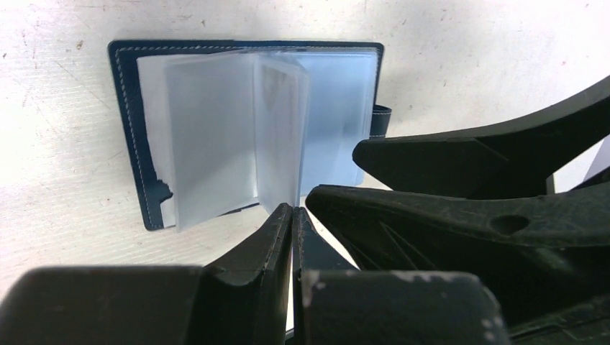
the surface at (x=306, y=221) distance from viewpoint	117 mm
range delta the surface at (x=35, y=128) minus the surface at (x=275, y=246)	47 mm
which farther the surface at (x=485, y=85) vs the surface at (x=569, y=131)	The surface at (x=485, y=85)
